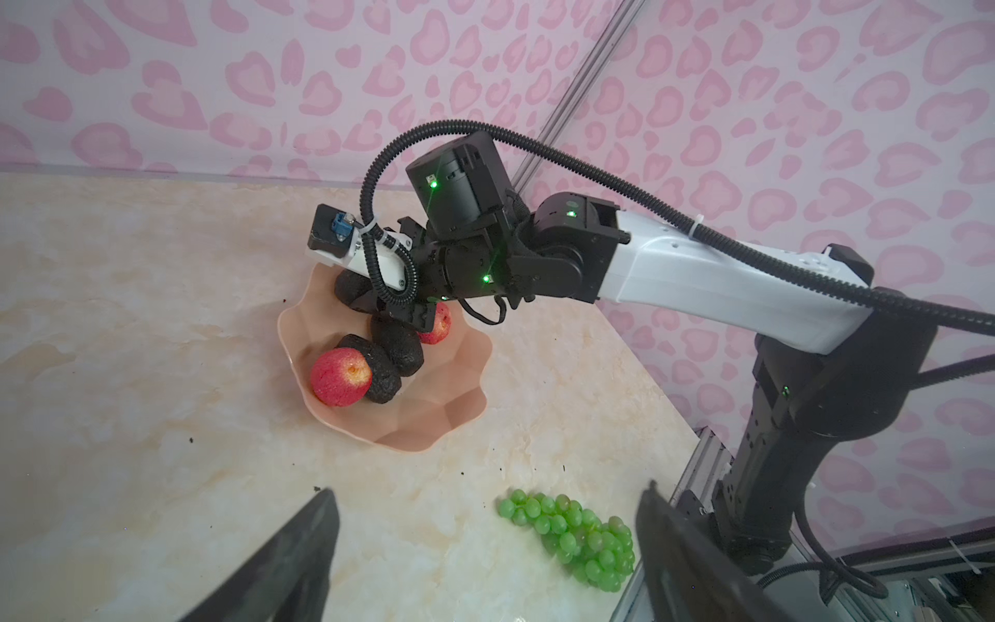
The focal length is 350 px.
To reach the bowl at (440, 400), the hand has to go left.
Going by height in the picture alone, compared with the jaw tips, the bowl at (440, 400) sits higher.
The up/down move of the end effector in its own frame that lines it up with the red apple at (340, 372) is 10.5 cm down.
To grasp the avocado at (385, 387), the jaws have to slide left.
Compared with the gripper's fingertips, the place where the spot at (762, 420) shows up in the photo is higher.
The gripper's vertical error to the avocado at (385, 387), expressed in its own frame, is 15.3 cm down.
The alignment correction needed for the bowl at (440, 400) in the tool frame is 5.2 cm left and 20.2 cm down.
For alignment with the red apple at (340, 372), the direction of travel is left.
